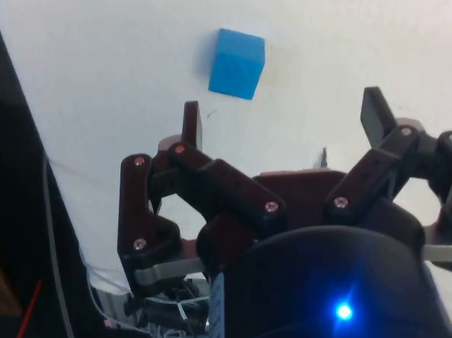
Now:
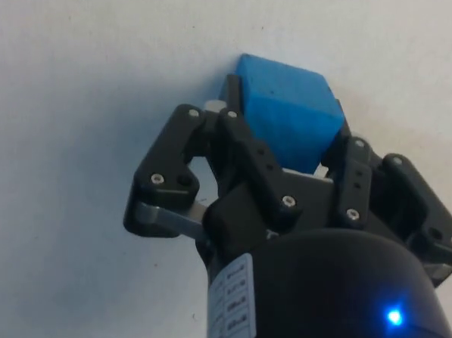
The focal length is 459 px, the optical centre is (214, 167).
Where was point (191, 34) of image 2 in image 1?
[190, 21]
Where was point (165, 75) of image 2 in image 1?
[180, 43]
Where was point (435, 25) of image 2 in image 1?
[320, 7]
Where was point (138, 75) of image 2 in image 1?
[167, 44]
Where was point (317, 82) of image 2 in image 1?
[259, 43]
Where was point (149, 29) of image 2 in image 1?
[169, 21]
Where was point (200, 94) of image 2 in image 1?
[199, 52]
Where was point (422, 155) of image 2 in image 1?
[332, 79]
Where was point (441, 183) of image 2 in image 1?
[349, 96]
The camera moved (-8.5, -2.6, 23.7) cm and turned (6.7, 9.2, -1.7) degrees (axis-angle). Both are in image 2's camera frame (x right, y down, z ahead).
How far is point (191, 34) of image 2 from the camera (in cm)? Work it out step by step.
Same point in image 1: (190, 21)
Lens distortion: small
Without the rotation = (190, 21) rotated by (-6.7, -9.2, 1.7) degrees = (120, 74)
Disparity in x = 120 - 191 = -71 px
Pixels from centre = 120 - 214 = -94 px
Depth = (focal length · move right - pixels from centre · move ahead) / disparity = (459 · (-8.5) - (-94) · 23.7) / (-71) = (-3901.5 - (-2227.8)) / (-71) = -1673.7 / (-71) = 23.6 cm
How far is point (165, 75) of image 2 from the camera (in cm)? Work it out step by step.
Same point in image 1: (180, 43)
Lens distortion: small
Without the rotation = (180, 43) rotated by (-6.7, -9.2, 1.7) degrees = (109, 95)
Disparity in x = 109 - 165 = -56 px
Pixels from centre = 109 - 214 = -105 px
Depth = (focal length · move right - pixels from centre · move ahead) / disparity = (459 · (-8.5) - (-105) · 23.7) / (-56) = (-3901.5 - (-2488.5)) / (-56) = -1413 / (-56) = 25.2 cm
